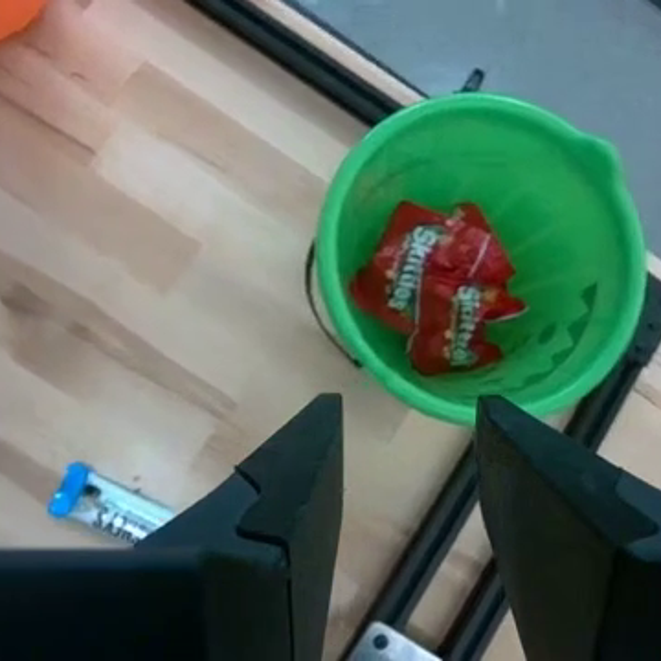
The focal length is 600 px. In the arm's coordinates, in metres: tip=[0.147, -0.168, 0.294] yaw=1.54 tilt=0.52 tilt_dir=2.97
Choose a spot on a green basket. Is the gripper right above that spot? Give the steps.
Green basket: pixel (588, 202)
Where the gripper would land: (345, 419)
Error right in the picture ~ 0.124 m
Error up in the picture ~ 0.117 m
Picture right, in the arm's axes = (cos(yaw), sin(yaw)) = (cos(1.54), sin(1.54)) = (0.031, 1.000)
Picture up, in the arm's axes = (-sin(yaw), cos(yaw)) = (-1.000, 0.031)
Move = error right * picture right + error up * picture up = 0.124 * (0.031, 1.000) + 0.117 * (-1.000, 0.031) = (-0.113, 0.128) m
Goal = tip + move = (0.147, -0.168) + (-0.113, 0.128) = (0.034, -0.040) m
Distance to move = sqrt((-0.113)**2 + 0.128**2) = 0.171 m
Lined up (within 0.02 m)? 0.171 >= 0.02, so no
